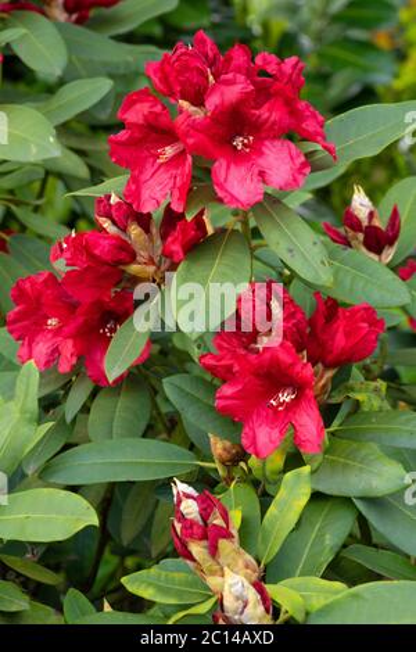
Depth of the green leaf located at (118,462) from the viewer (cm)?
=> roughly 125.1 centimetres
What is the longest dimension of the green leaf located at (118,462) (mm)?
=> roughly 103 millimetres
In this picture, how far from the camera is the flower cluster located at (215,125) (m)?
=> roughly 1.169 metres
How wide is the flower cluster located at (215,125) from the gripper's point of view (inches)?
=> roughly 5.2 inches
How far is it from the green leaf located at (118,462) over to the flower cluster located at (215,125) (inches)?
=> roughly 9.6 inches
